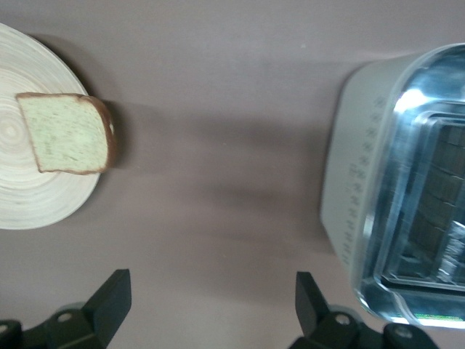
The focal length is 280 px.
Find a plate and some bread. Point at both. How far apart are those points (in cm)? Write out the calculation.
Plate: at (29, 189), depth: about 44.7 cm
Bread: at (65, 134), depth: about 40.3 cm
Offset across the image: about 11.8 cm
Depth offset = 44.7 - 40.3 = 4.4 cm
Straight-line distance = sqrt(offset across the image^2 + depth offset^2) = sqrt(11.8^2 + 4.4^2) = 12.6 cm
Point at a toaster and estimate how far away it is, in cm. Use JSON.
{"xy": [407, 218], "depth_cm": 23.7}
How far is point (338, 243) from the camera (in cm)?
31.6
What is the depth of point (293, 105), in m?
0.39
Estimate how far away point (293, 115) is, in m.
0.39
